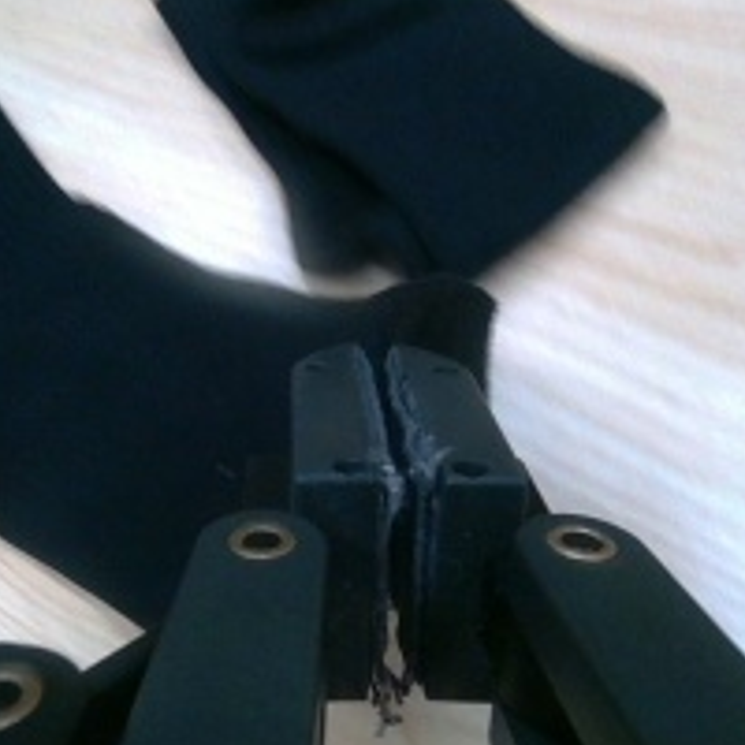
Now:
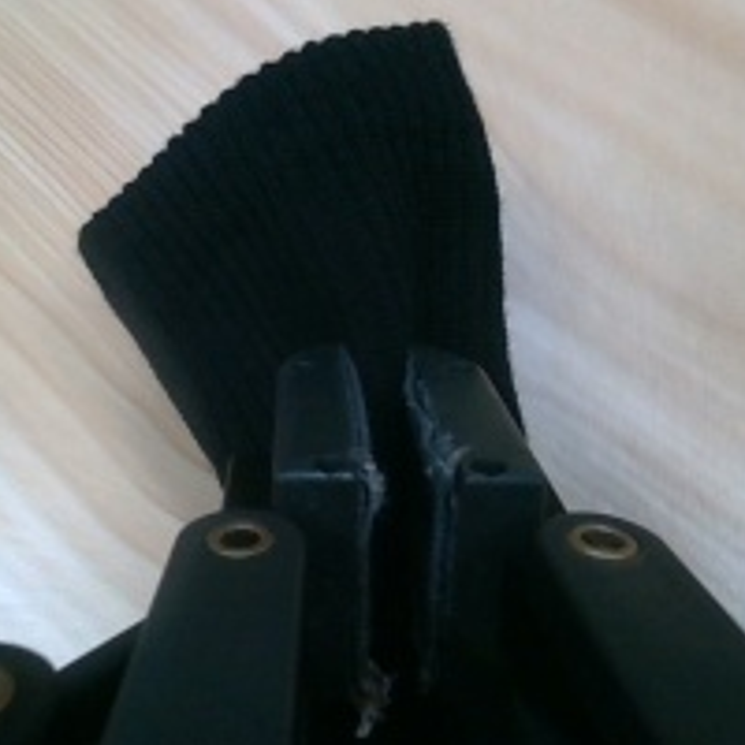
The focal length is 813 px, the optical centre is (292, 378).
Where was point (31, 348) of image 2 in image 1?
[57, 49]
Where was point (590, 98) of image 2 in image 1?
out of view
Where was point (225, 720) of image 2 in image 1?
on the gripper
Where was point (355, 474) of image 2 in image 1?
on the gripper
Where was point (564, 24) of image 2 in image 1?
out of view
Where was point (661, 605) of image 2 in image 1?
on the gripper
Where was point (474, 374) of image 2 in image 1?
on the gripper
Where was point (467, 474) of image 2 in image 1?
on the gripper
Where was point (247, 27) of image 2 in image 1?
out of view
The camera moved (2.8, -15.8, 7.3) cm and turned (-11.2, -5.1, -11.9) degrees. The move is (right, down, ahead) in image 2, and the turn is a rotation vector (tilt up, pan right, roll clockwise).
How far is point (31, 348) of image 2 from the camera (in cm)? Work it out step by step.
Same point in image 1: (57, 49)
Lens distortion: small
With the camera's turn undone = (57, 49) rotated by (11.2, 5.1, 11.9) degrees = (208, -185)
Disparity in y = -185 - 348 = -533 px
Pixels from centre = -185 - 378 = -563 px
Depth = (focal length × move down - pixels from centre × move ahead) / disparity = (813 × (-15.8) - (-563) × 7.3) / (-533) = (-12845.4 - (-4109.9)) / (-533) = -8735.5 / (-533) = 16.4 cm
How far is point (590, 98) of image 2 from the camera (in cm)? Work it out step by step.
Same point in image 1: out of view, so can't triangulate
Depth ≈ 17.2 cm
